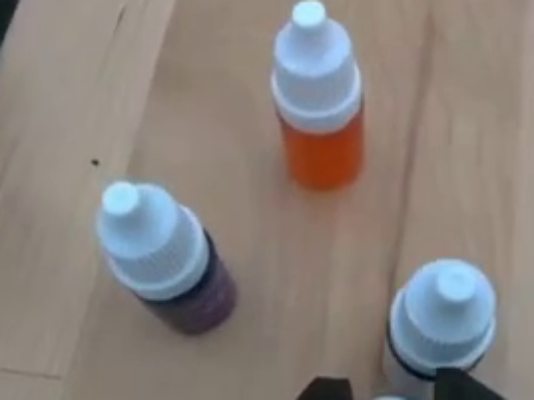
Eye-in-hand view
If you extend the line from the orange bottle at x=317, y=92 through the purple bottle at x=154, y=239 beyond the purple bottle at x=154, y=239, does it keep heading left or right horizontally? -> left
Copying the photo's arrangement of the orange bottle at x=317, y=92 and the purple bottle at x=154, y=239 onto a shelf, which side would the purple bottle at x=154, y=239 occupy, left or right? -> left
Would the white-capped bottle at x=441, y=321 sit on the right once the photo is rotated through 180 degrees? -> no
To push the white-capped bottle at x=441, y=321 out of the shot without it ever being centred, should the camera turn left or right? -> left
